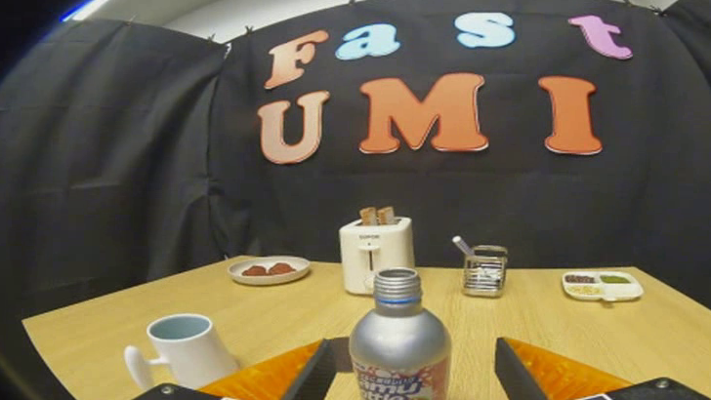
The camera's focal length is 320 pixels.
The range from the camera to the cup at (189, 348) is two hundred thirty-seven millimetres.
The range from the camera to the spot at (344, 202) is nine hundred seventy-nine millimetres.
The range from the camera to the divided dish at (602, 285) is four hundred forty-eight millimetres.
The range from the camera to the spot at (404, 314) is one hundred eighty-seven millimetres.
